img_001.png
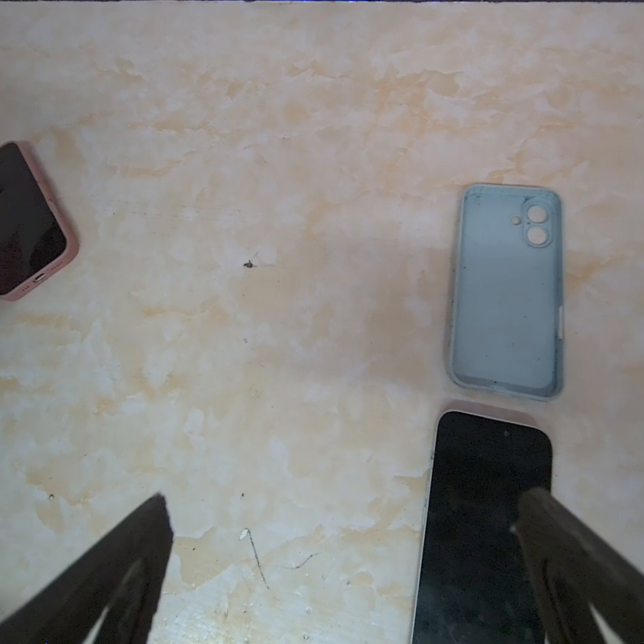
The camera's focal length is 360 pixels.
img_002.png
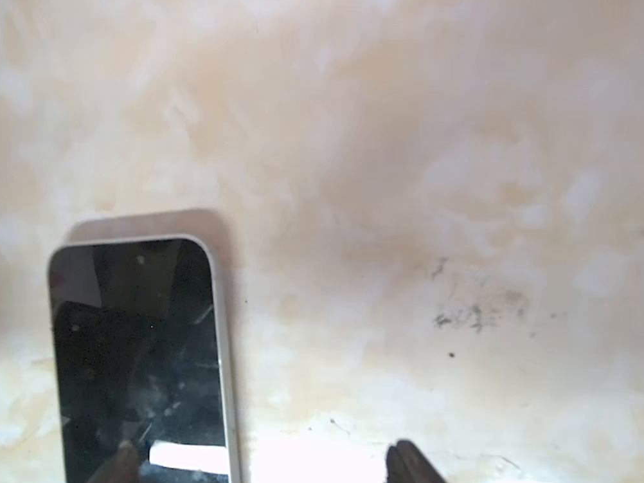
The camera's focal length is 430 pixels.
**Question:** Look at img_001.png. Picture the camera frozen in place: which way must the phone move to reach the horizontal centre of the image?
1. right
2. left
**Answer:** 1.

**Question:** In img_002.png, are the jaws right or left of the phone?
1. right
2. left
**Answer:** 1.

